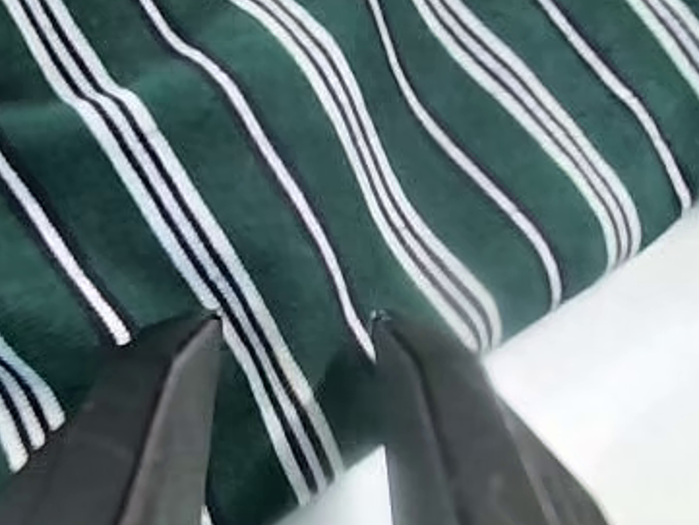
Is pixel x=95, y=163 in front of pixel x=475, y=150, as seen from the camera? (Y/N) Y.
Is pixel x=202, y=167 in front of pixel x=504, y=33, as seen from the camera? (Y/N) Y.
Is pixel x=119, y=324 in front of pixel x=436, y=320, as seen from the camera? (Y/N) Y.
